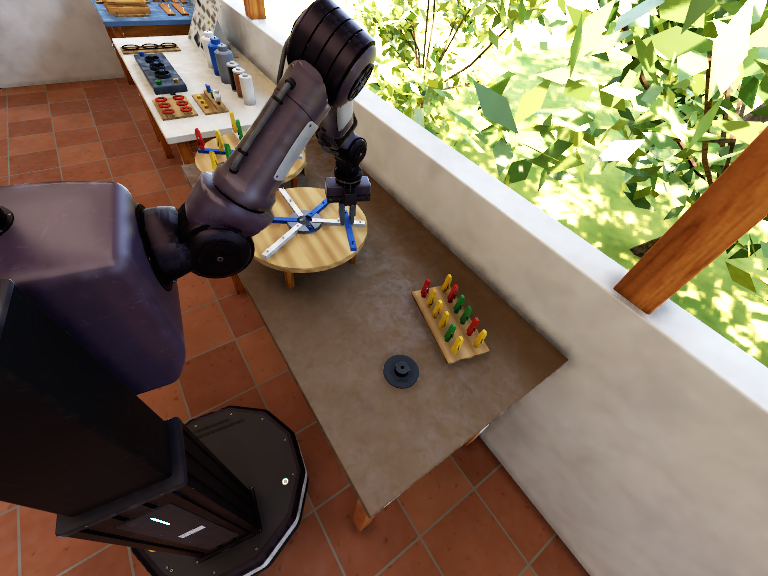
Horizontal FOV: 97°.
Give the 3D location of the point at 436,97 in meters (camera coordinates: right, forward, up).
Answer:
(0.427, 2.745, 1.549)

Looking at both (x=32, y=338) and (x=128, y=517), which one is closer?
(x=32, y=338)

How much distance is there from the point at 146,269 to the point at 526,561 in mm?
1563

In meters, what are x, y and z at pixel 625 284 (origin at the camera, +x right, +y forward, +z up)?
(0.545, 0.762, 0.008)

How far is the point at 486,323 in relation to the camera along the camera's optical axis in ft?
3.250

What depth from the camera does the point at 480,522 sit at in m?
1.314

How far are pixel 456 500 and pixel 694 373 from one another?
100.4 centimetres

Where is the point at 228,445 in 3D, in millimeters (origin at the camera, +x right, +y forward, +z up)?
(-535, 1161, -541)

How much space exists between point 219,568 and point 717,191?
146.0 cm

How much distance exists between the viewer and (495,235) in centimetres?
100.5

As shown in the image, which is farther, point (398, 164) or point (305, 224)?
point (398, 164)

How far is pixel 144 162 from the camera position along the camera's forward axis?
8.598 ft

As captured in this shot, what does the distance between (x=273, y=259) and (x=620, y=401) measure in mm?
975

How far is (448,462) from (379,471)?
0.868m

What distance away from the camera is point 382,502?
0.671 metres

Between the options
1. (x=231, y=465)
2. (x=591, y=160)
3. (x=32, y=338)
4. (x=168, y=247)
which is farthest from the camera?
(x=591, y=160)

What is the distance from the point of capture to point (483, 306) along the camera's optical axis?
1.032 meters

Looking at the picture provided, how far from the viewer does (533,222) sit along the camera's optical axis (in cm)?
93.3

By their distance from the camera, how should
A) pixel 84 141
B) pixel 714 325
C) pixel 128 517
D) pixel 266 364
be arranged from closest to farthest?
pixel 128 517 < pixel 266 364 < pixel 714 325 < pixel 84 141

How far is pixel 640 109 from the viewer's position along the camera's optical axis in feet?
16.441

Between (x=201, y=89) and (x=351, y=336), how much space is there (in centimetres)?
169.4

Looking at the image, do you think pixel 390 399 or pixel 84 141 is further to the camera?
pixel 84 141

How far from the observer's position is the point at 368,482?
691 millimetres
